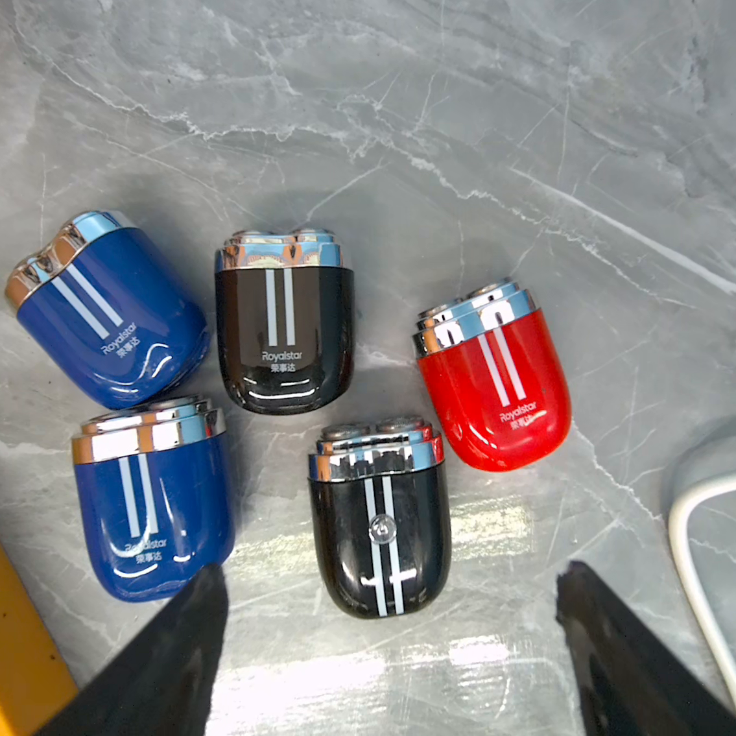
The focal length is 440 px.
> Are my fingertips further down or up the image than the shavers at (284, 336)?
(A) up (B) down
B
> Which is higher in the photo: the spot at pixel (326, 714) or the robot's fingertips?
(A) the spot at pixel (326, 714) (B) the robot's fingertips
B
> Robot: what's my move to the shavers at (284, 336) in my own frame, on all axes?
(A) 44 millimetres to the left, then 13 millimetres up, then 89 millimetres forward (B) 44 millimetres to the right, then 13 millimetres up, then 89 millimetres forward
A
